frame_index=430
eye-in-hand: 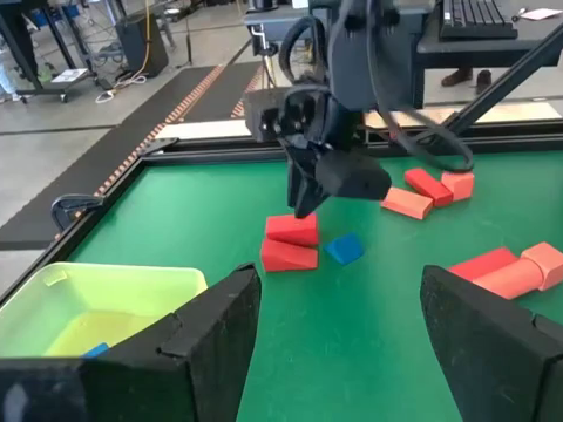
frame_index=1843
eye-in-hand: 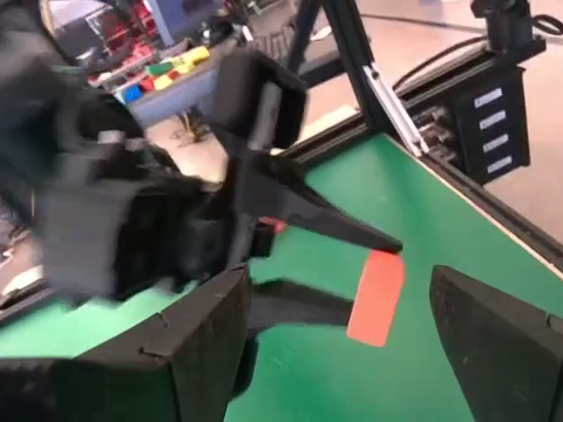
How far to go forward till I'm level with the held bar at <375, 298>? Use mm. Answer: The approach depth from the fingertips to the held bar at <375, 298> is about 43 mm.
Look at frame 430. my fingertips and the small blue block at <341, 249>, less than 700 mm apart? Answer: Yes
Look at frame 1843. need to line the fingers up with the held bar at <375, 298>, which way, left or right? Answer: For alignment with the held bar at <375, 298>, the direction of travel is right.
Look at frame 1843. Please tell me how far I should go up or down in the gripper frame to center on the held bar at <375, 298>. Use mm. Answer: Aligning the fingers with the held bar at <375, 298>, as seen in the wrist camera, takes a vertical move of 33 mm down.
